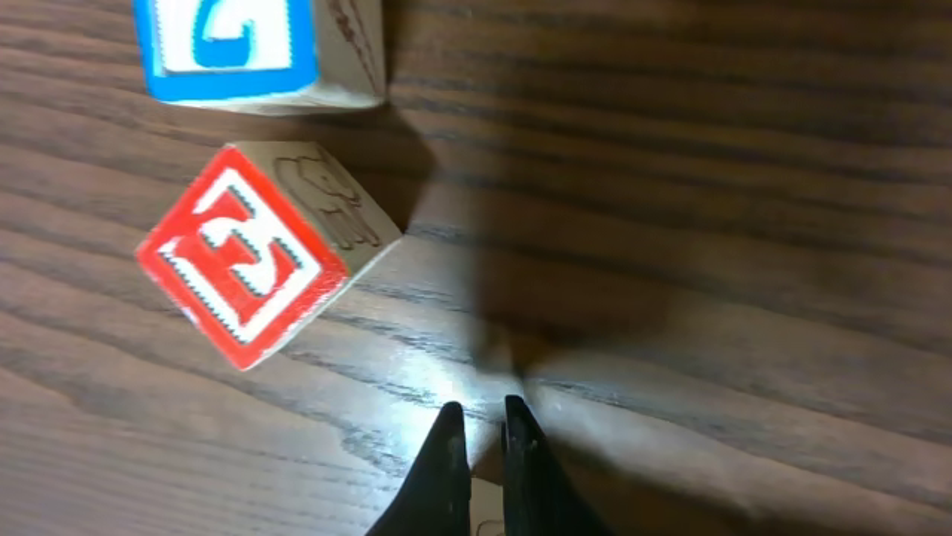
**Question:** If the end effector wanted to touch the blue cube at (x=223, y=43), how should it shift along each of its own axes?
**Answer:** 38 millimetres left, then 72 millimetres up, then 9 millimetres forward.

